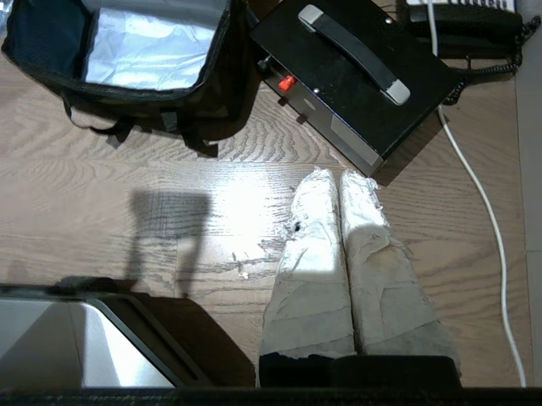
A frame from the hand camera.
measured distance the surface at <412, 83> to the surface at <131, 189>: 50.7 centimetres
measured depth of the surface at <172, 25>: 70.6 centimetres
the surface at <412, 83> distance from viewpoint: 50.4 centimetres
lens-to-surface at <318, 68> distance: 52.2 centimetres
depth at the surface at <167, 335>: 58.0 centimetres
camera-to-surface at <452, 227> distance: 62.1 centimetres
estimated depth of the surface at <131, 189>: 68.2 centimetres
